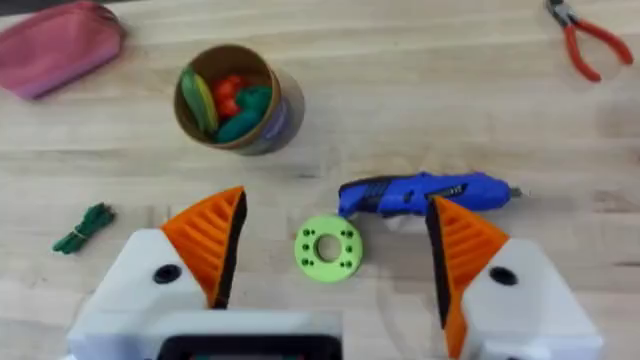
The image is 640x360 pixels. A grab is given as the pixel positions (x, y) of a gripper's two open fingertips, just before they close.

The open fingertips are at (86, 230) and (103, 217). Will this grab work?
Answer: No

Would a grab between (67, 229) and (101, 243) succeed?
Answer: Yes

